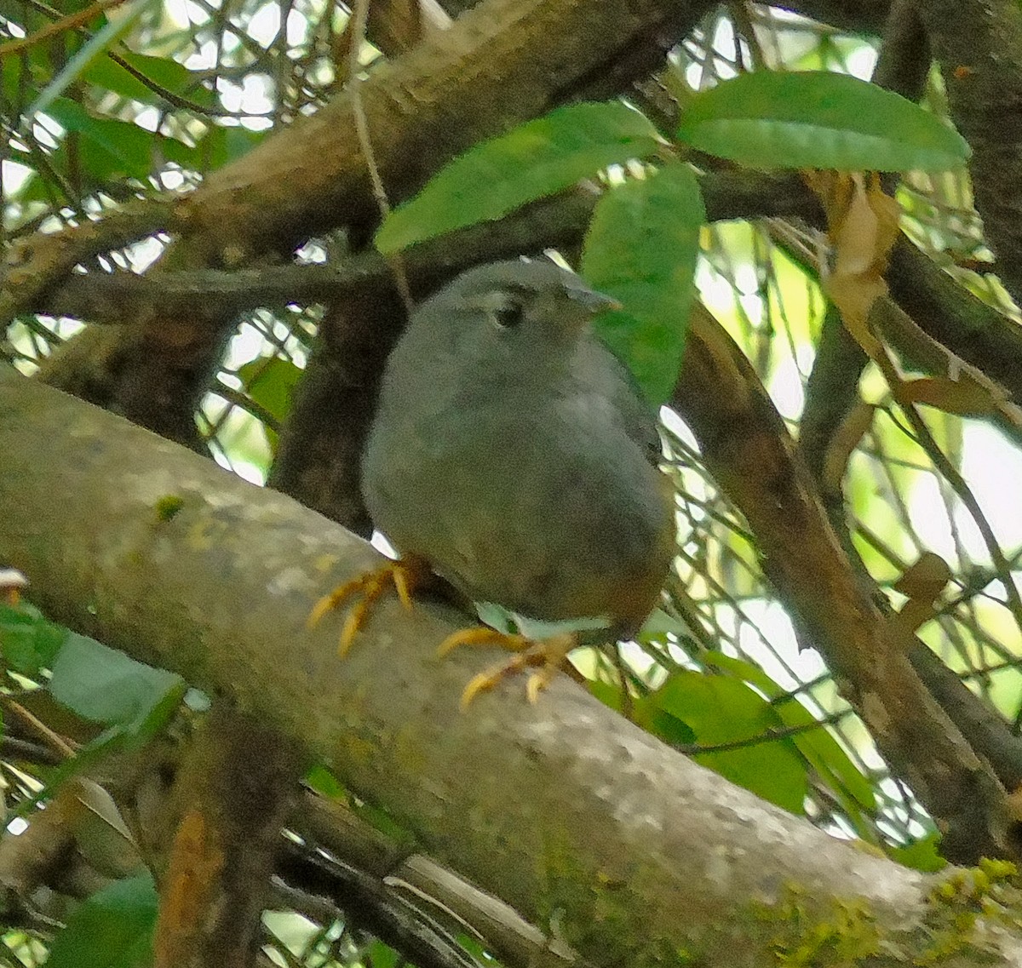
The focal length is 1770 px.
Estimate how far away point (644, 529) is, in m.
0.302
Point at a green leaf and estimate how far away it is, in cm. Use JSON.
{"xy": [818, 126], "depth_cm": 25.7}
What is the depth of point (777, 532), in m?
0.333
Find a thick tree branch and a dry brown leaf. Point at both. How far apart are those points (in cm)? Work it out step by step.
Thick tree branch: pixel (834, 594), depth ≈ 33.1 cm
Dry brown leaf: pixel (951, 394), depth ≈ 29.2 cm
Difference in the image plane ≈ 3.7 cm
Depth difference = 33.1 - 29.2 = 3.9 cm
Straight-line distance = sqrt(difference in the image plane^2 + depth difference^2) = sqrt(3.7^2 + 3.9^2) = 5.4 cm
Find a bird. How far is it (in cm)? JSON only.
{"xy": [517, 467], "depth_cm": 29.4}
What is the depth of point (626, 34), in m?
0.327
